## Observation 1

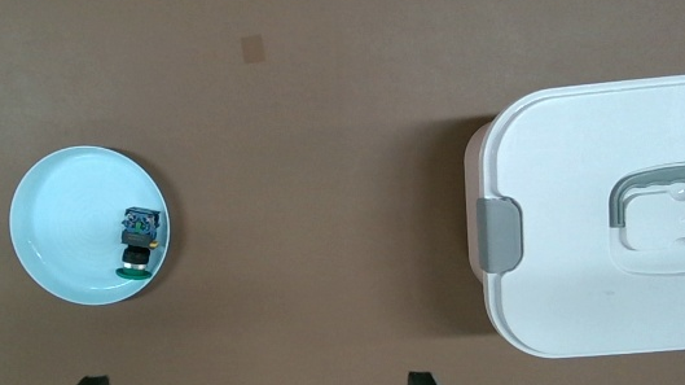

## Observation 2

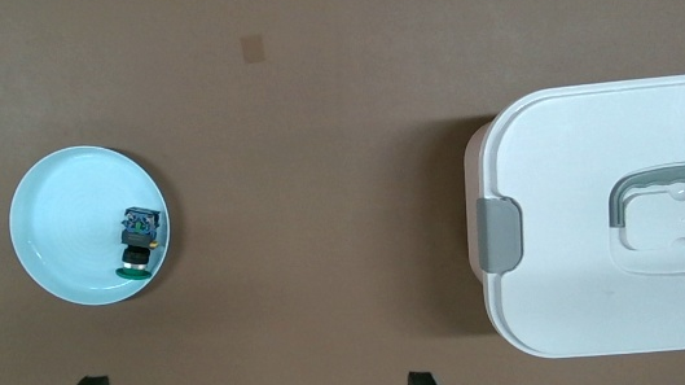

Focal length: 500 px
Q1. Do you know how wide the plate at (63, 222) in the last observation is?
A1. It measures about 18.7 centimetres.

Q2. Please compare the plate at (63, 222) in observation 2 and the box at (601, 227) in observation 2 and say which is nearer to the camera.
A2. That's the box.

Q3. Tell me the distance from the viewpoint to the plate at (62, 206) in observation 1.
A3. The depth is 58.9 centimetres.

